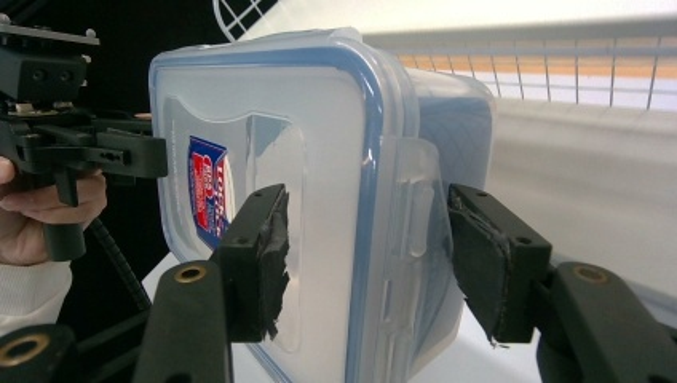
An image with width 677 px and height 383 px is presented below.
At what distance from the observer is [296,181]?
0.107 meters

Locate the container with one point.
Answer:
(304, 200)

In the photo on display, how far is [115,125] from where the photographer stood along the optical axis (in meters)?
0.245

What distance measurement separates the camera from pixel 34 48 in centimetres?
23.4

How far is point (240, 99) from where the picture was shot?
145mm

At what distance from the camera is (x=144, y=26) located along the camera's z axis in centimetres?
100.9

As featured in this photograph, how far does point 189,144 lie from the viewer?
203 millimetres

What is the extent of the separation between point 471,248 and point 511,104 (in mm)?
330

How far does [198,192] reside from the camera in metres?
0.204

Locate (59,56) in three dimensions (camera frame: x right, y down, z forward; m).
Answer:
(-0.197, -0.095, 0.244)

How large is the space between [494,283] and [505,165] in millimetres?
278

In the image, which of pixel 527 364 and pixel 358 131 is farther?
pixel 527 364

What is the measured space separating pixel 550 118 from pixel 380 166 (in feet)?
1.061

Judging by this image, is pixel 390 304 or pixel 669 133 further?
pixel 669 133

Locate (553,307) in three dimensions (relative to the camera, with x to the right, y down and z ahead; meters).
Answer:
(0.041, 0.022, 0.065)

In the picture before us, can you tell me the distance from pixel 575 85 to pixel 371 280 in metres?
0.351

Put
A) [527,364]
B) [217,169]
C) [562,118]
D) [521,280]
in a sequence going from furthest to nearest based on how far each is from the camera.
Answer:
[562,118], [527,364], [217,169], [521,280]

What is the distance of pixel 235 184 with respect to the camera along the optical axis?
0.554 ft
